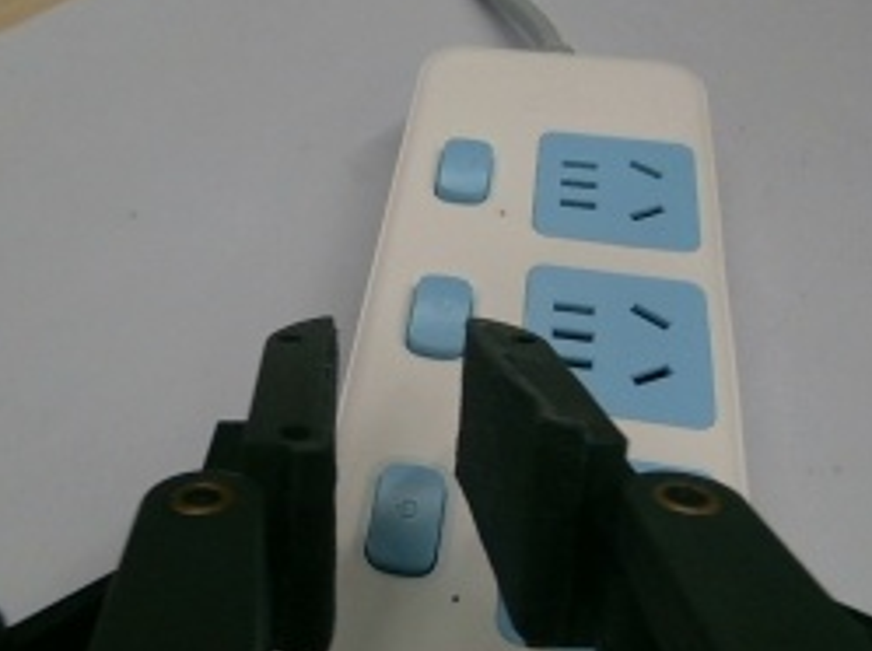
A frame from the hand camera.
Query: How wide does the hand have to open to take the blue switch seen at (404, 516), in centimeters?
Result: approximately 1.1 centimeters
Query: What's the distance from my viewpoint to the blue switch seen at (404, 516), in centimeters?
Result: approximately 12.4 centimeters
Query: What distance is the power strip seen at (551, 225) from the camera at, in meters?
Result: approximately 0.161 meters
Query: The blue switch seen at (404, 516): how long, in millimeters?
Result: approximately 18 millimeters
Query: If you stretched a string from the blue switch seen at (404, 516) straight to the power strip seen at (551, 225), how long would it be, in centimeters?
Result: approximately 7.4 centimeters
